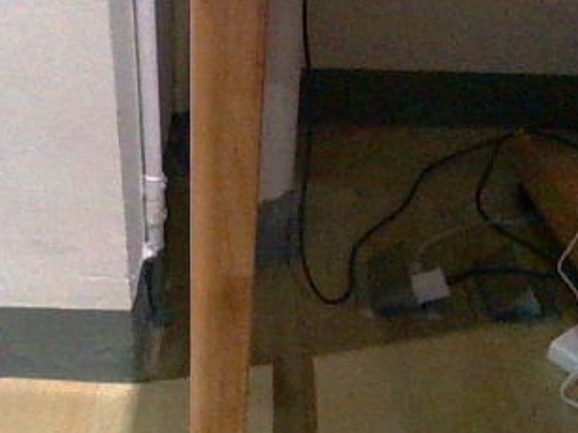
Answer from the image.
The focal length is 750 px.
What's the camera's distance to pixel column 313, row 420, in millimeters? 914 millimeters.
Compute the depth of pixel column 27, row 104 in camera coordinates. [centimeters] 70.1 centimeters.
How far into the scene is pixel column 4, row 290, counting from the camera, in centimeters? 81.0 centimeters.
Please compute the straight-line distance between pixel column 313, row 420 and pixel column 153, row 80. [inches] 17.6 inches.
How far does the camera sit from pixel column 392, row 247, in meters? 1.227 meters.
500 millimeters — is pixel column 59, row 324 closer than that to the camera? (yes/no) No.
